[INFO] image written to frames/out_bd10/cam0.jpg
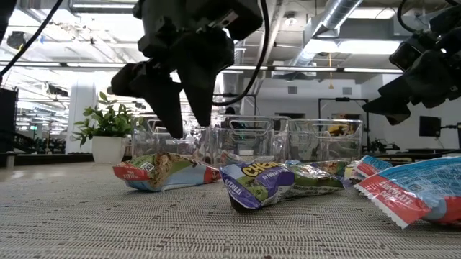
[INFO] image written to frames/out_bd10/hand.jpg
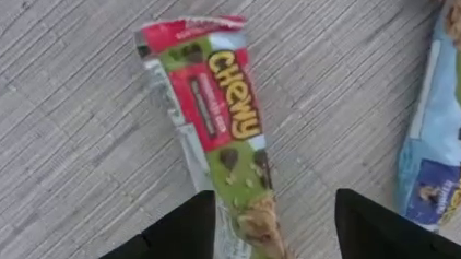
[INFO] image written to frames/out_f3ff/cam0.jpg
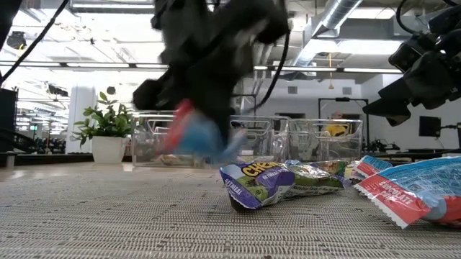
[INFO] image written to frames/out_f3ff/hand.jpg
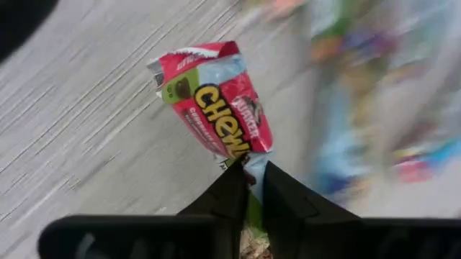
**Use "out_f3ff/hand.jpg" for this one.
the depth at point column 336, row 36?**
Roughly 152 mm

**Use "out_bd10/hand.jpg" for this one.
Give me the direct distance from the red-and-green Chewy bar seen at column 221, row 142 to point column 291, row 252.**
Roughly 74 mm

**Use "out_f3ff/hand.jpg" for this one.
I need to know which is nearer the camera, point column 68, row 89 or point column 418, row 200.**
Point column 68, row 89

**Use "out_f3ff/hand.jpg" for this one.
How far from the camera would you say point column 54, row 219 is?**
Roughly 135 mm

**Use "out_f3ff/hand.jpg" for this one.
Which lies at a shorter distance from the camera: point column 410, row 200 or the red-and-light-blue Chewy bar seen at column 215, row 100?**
The red-and-light-blue Chewy bar seen at column 215, row 100

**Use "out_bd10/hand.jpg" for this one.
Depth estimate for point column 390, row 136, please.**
Roughly 179 mm

